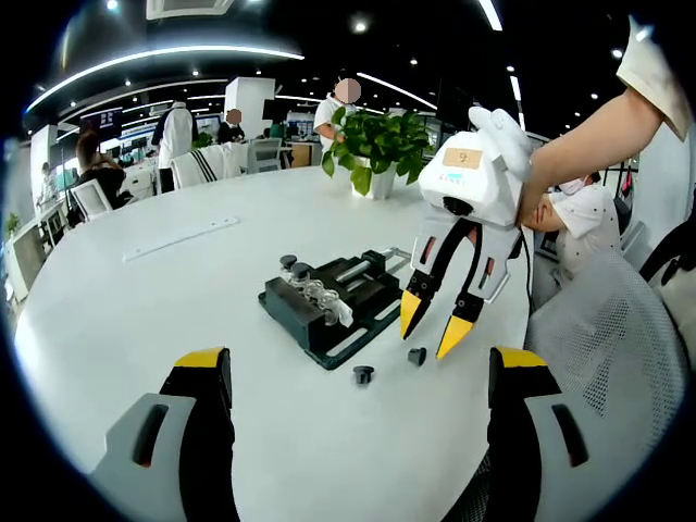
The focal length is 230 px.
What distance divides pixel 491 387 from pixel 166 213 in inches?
31.12

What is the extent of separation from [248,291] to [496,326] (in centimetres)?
33.4

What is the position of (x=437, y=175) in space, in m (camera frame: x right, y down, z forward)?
(0.051, -0.049, 0.134)

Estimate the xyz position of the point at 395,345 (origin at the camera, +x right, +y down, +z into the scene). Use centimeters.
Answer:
(4.2, 9.7, 23.1)

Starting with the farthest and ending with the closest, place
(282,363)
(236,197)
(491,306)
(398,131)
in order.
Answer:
(236,197)
(398,131)
(491,306)
(282,363)

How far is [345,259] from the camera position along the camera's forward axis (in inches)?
14.26

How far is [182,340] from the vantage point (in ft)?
0.624

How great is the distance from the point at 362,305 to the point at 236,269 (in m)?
0.209

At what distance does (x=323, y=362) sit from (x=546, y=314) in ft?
0.988

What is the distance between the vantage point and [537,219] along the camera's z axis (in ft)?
2.017

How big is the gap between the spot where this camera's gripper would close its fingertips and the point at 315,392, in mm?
93

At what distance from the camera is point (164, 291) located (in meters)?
0.250

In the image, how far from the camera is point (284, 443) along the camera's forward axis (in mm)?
127

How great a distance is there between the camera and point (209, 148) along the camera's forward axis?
88.0 centimetres

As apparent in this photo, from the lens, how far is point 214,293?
270 millimetres

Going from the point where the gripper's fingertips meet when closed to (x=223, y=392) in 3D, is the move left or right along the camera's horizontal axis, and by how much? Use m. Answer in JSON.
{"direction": "left", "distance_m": 0.057}

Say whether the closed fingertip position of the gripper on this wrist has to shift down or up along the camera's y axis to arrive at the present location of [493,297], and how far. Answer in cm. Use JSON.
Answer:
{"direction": "up", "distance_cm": 2.4}

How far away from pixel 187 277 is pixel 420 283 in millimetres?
329

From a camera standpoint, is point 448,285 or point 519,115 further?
point 519,115

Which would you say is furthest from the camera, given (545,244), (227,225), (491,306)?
(545,244)

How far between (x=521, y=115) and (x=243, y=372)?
252.09 inches

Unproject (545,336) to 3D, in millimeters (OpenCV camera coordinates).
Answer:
(244, 107, 210)

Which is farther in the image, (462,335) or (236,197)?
(236,197)

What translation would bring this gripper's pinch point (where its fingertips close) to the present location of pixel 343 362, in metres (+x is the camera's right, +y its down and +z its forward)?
(-0.016, 0.046, 0.089)

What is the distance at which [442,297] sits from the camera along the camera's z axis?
0.310 metres

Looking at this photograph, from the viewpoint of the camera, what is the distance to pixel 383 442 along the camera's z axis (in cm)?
13.6

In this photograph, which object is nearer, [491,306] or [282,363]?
[282,363]
